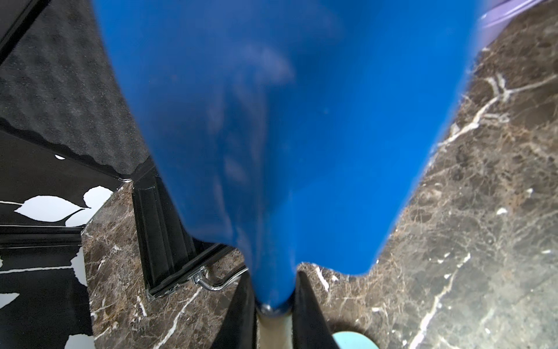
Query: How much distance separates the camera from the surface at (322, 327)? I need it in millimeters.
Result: Around 61 millimeters.
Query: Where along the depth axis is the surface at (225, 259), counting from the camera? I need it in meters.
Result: Roughly 0.300 meters from the viewpoint.
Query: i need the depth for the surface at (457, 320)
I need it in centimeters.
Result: Estimated at 18.7 centimeters.
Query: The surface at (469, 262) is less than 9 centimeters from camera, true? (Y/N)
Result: N
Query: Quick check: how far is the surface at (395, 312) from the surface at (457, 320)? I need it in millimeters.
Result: Estimated: 52 millimeters.
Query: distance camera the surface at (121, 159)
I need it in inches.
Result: Depth: 14.0 inches.
